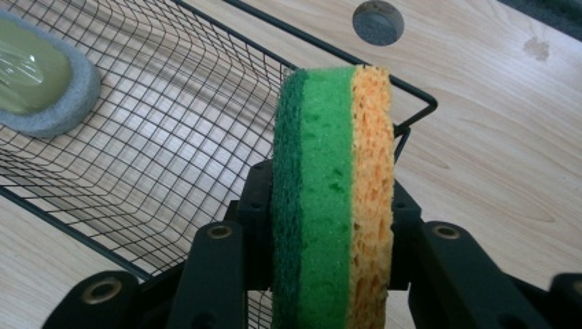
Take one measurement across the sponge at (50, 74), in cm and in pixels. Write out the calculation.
Real size ~ 8.1 cm
Endpoints: (50, 34), (50, 136)
Size in the image = 136 - 34 = 102 px
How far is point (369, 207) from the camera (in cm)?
6.5
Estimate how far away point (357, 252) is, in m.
0.07
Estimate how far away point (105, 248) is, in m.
0.15
